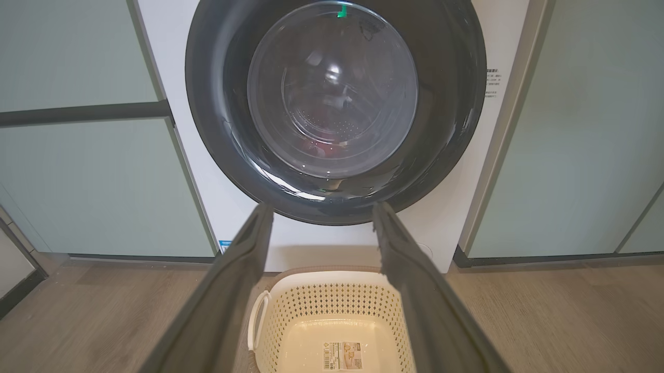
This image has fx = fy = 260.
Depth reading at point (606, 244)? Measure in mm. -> Approximately 616 millimeters.
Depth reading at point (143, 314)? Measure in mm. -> Approximately 654 millimeters.
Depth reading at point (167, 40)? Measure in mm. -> Approximately 396 millimeters.
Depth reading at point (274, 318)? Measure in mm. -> Approximately 520 millimeters.
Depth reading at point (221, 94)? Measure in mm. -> Approximately 428 millimeters.
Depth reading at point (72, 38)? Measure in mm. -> Approximately 400 millimeters.
